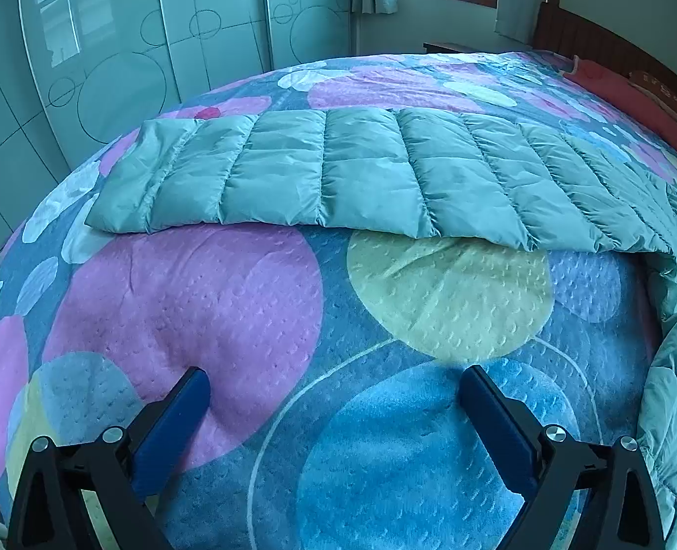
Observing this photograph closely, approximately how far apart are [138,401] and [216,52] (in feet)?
6.209

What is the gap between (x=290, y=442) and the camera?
0.088 meters

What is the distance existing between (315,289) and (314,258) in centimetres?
1.7

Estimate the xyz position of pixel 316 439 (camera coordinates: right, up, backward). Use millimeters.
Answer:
(-7, -54, -89)

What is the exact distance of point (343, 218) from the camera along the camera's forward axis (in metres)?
0.134

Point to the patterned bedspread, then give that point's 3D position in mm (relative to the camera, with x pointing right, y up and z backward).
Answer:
(247, 312), at (-37, -15, -117)

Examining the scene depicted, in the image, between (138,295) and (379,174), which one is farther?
(379,174)

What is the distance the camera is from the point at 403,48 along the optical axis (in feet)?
5.473

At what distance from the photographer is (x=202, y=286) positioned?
0.126 m

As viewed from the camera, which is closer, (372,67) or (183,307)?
(183,307)

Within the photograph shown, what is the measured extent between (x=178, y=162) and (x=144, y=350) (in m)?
0.131

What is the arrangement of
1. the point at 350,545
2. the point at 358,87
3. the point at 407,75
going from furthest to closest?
the point at 407,75, the point at 358,87, the point at 350,545

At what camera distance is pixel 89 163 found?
0.733 feet

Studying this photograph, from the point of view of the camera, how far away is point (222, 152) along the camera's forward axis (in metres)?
0.173

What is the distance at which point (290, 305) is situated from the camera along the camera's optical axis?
12.0 cm

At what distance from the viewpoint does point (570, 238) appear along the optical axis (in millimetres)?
122

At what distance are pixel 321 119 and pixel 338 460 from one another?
0.688ft

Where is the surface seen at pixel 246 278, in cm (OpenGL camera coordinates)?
(-4.0, -0.1, -12.8)
